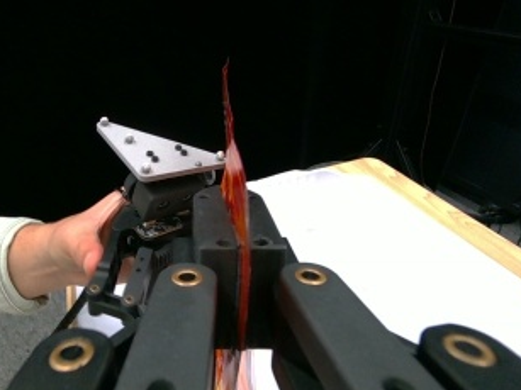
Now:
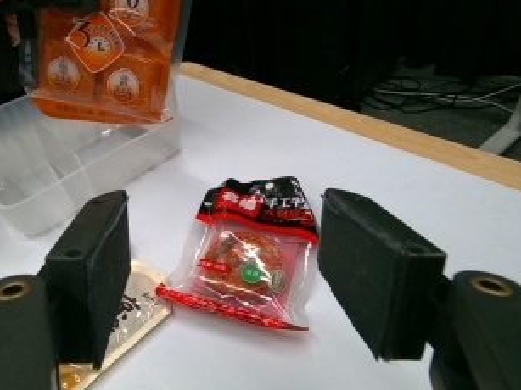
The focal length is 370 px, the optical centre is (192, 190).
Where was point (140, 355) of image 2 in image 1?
out of view
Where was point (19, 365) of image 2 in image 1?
on the gripper
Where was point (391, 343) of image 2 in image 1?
on the gripper
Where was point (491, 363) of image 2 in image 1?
on the gripper
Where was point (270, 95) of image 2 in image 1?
[482, 238]
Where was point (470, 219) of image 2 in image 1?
out of view
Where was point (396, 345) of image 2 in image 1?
on the gripper
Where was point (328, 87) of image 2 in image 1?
[508, 191]
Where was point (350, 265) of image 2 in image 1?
on the gripper
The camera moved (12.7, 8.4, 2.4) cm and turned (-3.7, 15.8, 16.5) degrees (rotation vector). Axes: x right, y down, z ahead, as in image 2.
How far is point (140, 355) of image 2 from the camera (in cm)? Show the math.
In image 1: out of view, so can't triangulate
Depth ≈ 26.6 cm
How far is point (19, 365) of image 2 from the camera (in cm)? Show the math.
In image 1: it moves with the camera, so can't triangulate
Depth ≈ 5.0 cm
